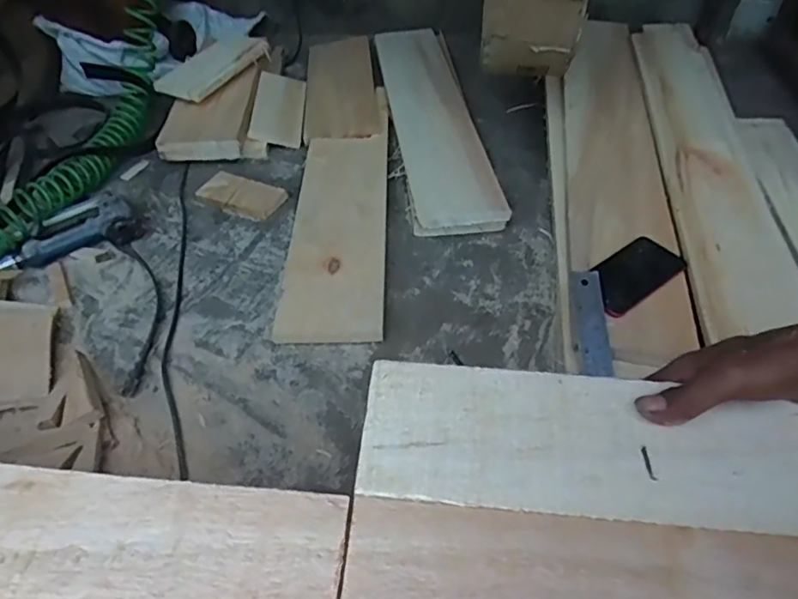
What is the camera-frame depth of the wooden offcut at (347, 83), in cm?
117.2
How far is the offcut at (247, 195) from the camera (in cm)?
98.2
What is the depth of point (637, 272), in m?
0.751
